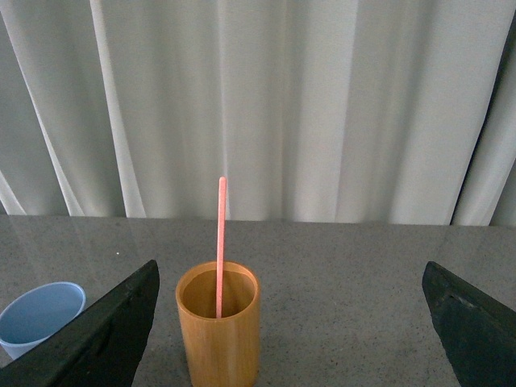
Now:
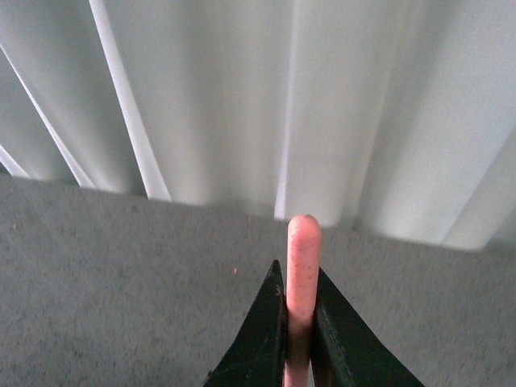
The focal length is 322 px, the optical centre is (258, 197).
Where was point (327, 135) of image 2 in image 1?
[249, 151]
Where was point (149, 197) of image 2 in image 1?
[128, 216]
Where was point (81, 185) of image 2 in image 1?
[71, 215]
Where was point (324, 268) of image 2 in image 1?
[260, 241]
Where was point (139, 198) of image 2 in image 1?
[121, 218]
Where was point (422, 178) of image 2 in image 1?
[311, 174]
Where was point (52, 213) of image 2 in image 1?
[51, 233]
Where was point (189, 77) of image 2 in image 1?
[161, 123]
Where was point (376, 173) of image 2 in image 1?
[285, 178]
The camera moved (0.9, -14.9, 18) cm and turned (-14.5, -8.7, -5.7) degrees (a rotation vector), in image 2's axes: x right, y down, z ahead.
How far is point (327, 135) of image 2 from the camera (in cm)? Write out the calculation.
Same point in image 1: (249, 151)
Lens distortion: small
With the camera's turn undone = (249, 151) rotated by (14.5, 8.7, 5.7) degrees = (309, 64)
Parallax in y = 64 − 135 = -71 px
Pixels from centre = 64 − 197 = -133 px
Depth = (focal length × move down − pixels from centre × move ahead) / parallax = (322 × (-14.9) − (-133) × 18) / (-71) = (-4797.8 − (-2394)) / (-71) = -2403.8 / (-71) = 33.9 cm
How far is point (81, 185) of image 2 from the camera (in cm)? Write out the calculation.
Same point in image 1: (71, 215)
Lens distortion: small
With the camera's turn undone = (71, 215) rotated by (14.5, 8.7, 5.7) degrees = (131, 119)
Parallax in y = 119 − 185 = -66 px
Pixels from centre = 119 − 197 = -78 px
Depth = (focal length × move down − pixels from centre × move ahead) / parallax = (322 × (-14.9) − (-78) × 18) / (-66) = (-4797.8 − (-1404)) / (-66) = -3393.8 / (-66) = 51.4 cm
